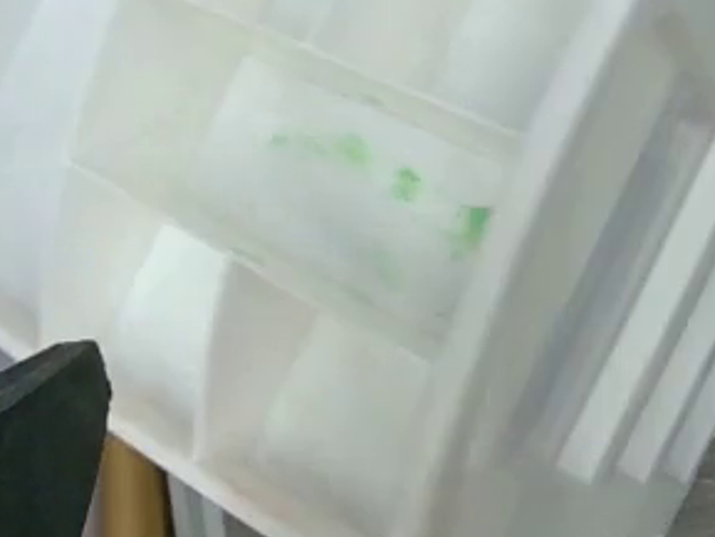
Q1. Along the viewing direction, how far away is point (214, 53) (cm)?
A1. ~28.4cm

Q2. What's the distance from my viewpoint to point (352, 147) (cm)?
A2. ~28.2cm

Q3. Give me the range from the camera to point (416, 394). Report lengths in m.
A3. ~0.249m

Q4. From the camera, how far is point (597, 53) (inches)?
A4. ~8.0in

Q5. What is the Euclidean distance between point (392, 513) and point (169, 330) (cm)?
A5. ~8.7cm

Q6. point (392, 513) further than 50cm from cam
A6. No

